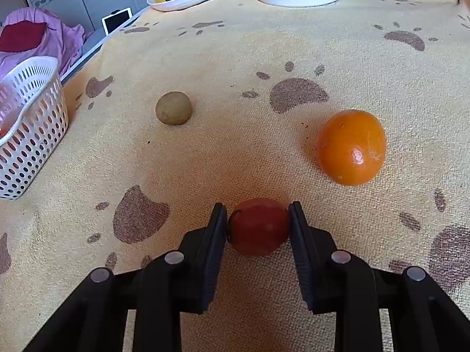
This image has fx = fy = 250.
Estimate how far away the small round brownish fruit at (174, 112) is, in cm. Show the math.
Physical size ≈ 2.5 cm
Endpoints: (174, 91), (174, 125)
Size in pixels = 125 − 91 = 34 px
Depth = focal length × physical size ÷ size in pixels = 250 × 2.5 ÷ 34 = 18.4 cm
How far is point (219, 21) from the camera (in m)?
0.300
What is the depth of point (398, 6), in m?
0.277
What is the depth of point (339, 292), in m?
0.065
